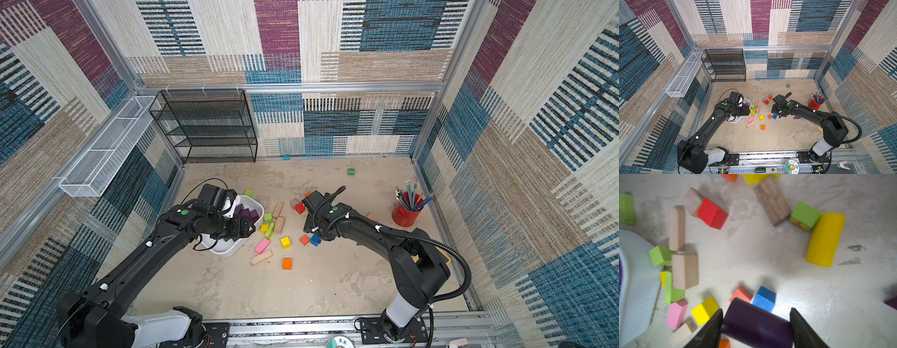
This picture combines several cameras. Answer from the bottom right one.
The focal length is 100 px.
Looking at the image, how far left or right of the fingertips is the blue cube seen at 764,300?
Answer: Right 1.0 centimeters
